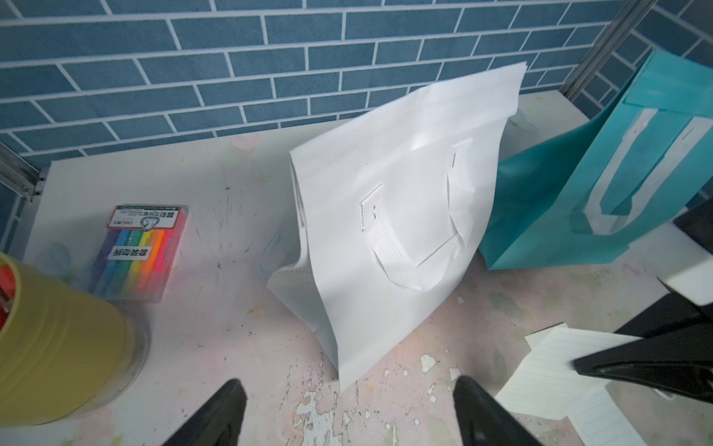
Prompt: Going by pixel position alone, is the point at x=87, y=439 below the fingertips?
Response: yes

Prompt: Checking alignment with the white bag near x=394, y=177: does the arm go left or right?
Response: right

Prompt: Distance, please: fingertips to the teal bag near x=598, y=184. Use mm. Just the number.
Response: 361

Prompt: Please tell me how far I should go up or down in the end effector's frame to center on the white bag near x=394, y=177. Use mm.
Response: up 43

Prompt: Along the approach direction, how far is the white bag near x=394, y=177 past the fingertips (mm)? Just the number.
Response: 121

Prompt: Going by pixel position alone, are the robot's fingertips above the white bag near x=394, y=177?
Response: no

